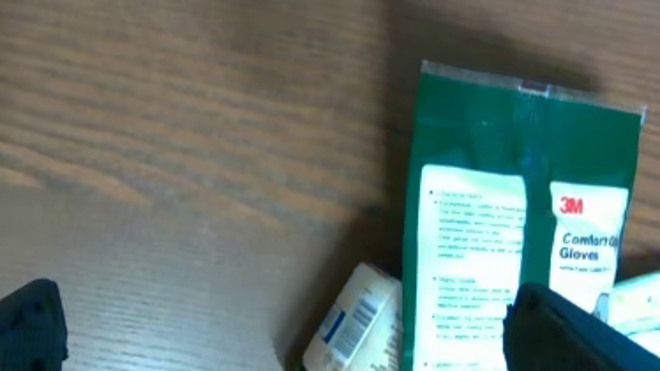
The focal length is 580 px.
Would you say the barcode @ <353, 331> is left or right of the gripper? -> Confirmed: right.
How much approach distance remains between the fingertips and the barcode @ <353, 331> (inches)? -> Something like 4.7 in.
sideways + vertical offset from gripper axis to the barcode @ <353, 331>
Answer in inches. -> To line the gripper up with the barcode @ <353, 331> in its own frame, it should move 1.3 in right and 5.2 in down.
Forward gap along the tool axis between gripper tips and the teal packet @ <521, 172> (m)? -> 0.148 m along the approach axis.
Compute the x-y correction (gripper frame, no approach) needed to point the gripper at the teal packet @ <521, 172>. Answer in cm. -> To line the gripper up with the teal packet @ <521, 172> in its own frame, it should move 10.8 cm right and 6.5 cm down.
